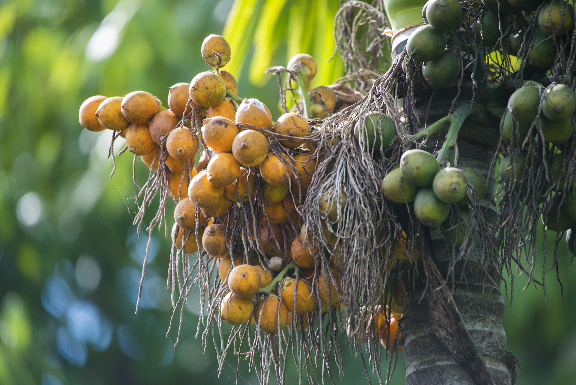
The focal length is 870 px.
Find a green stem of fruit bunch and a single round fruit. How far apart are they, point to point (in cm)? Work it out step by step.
Green stem of fruit bunch: pixel (451, 132), depth ≈ 94.2 cm
Single round fruit: pixel (375, 131), depth ≈ 94.3 cm
Difference across the image ≈ 8.3 cm
Depth difference = 94.3 − 94.2 = 0.1 cm
Total distance = √(difference across the image² + depth difference²) = √(8.3² + 0.1²) = 8.3 cm
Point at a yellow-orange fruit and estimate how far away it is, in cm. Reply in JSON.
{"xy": [140, 106], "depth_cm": 99.8}
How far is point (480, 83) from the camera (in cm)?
99.4
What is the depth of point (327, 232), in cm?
93.7
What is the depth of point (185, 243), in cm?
103.7
